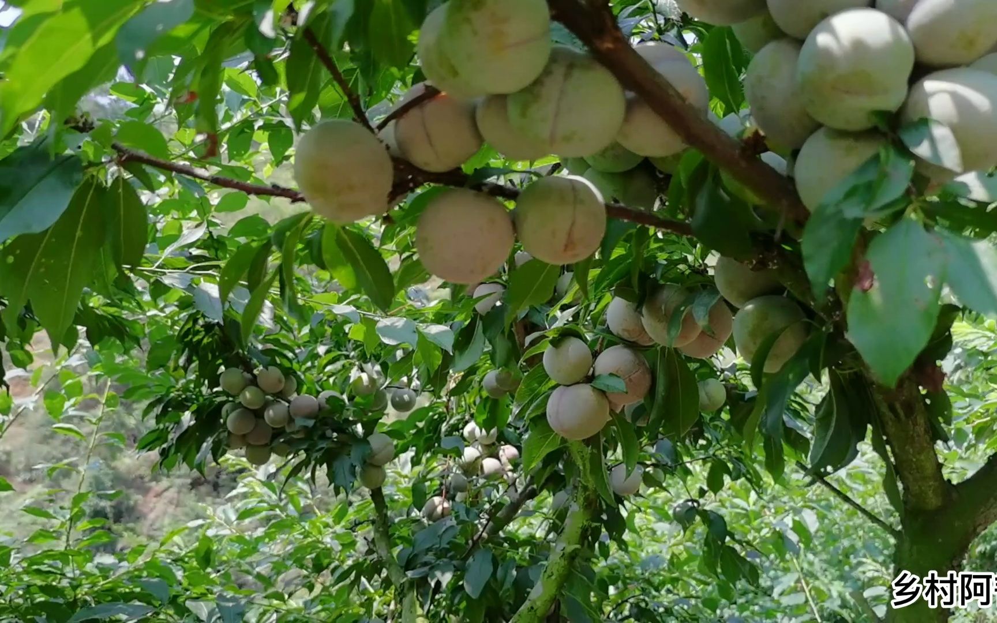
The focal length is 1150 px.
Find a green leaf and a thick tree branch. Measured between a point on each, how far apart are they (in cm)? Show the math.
Green leaf: at (898, 300), depth: about 43.7 cm
Thick tree branch: at (912, 445), depth: about 67.8 cm
Gap across the image: about 12.4 cm
Depth gap = 67.8 - 43.7 = 24.1 cm
Distance = sqrt(gap across the image^2 + depth gap^2) = sqrt(12.4^2 + 24.1^2) = 27.1 cm
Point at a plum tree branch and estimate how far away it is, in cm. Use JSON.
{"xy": [337, 77], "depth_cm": 55.2}
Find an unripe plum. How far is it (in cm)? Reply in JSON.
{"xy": [854, 69], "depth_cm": 48.2}
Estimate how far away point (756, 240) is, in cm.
61.4
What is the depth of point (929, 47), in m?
0.504
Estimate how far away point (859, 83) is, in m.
0.486
